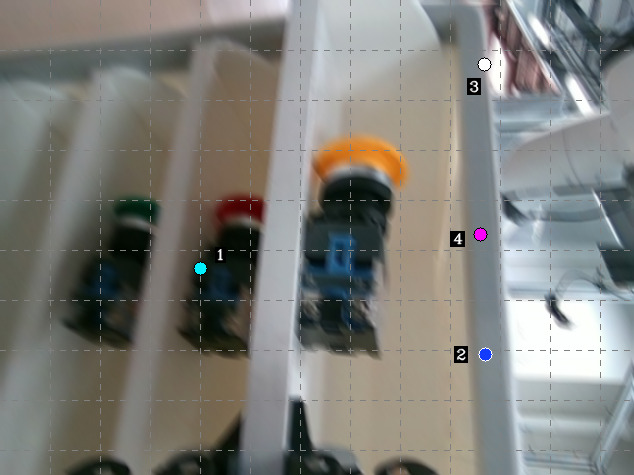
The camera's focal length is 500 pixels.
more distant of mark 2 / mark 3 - Mark 3.
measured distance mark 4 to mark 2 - 0.046 metres.
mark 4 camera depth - 0.191 metres.
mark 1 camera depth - 0.234 metres.
